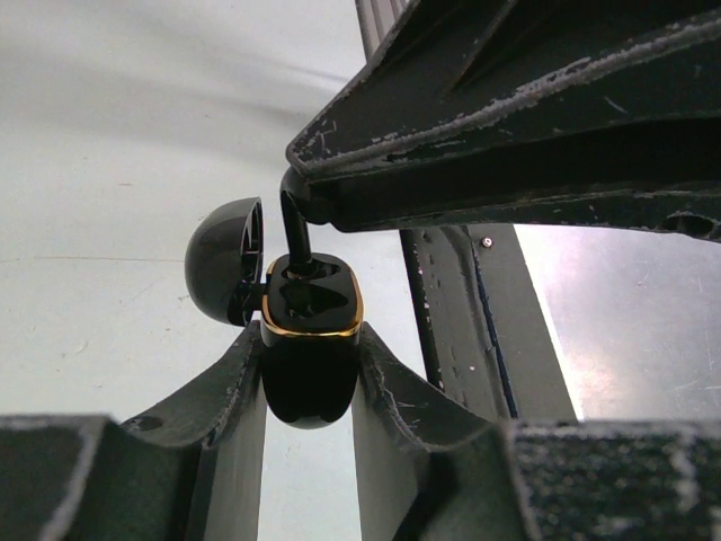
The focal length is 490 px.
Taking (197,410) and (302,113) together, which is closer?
(197,410)

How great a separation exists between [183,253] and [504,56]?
300 mm

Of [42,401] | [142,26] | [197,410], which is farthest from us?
[142,26]

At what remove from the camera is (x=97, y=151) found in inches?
14.33

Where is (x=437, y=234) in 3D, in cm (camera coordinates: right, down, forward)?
(6.9, -3.2, 45.2)

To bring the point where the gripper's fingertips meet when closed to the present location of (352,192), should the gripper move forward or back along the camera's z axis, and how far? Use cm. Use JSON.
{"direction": "back", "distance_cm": 2.7}

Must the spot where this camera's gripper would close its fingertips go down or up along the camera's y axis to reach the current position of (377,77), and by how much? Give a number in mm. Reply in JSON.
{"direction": "up", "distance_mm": 64}

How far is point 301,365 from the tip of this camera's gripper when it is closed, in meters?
0.040

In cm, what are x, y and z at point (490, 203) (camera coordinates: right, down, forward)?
(2.8, -1.5, 10.9)

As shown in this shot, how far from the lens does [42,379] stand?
0.274 meters

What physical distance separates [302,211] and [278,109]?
0.377 m

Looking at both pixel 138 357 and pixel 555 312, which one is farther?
pixel 555 312

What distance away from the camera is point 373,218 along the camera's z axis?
119mm

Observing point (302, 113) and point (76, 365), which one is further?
point (302, 113)

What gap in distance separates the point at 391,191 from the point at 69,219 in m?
0.302

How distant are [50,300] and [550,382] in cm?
38.4

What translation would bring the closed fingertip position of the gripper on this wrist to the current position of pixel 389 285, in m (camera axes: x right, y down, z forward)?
(0.037, -0.007, 0.259)

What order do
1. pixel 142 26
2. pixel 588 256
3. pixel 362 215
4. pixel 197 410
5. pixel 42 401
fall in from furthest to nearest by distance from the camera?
pixel 588 256, pixel 142 26, pixel 42 401, pixel 362 215, pixel 197 410

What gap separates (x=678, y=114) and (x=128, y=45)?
47.6 centimetres

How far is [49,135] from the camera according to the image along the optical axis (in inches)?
13.93

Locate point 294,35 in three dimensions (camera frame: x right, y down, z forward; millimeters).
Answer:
(-73, -259, 528)

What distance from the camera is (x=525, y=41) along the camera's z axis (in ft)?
0.320

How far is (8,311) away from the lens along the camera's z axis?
284mm

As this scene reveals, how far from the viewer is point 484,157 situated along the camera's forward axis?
112mm

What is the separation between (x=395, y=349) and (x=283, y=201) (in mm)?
275

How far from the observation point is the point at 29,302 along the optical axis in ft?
0.955

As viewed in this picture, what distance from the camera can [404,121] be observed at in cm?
10.2
